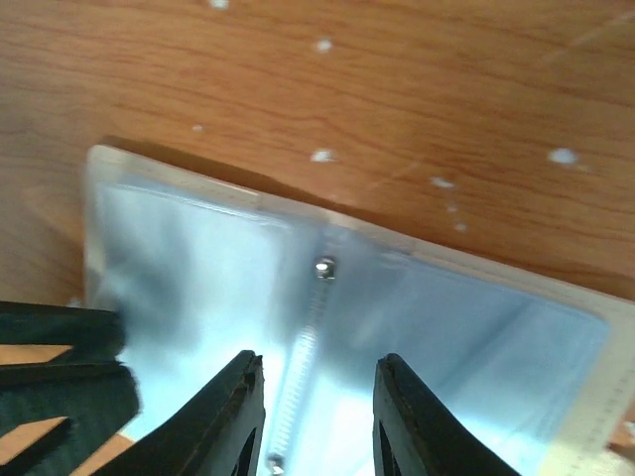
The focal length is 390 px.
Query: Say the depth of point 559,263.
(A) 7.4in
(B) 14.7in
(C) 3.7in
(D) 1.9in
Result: C
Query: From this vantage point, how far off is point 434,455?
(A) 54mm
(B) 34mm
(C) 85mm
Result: A
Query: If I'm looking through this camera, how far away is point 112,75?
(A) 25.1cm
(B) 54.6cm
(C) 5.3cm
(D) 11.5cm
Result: D
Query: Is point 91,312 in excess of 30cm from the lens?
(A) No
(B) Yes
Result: A
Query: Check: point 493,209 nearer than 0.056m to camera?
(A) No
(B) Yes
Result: A
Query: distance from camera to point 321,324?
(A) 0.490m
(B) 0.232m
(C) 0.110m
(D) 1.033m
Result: C
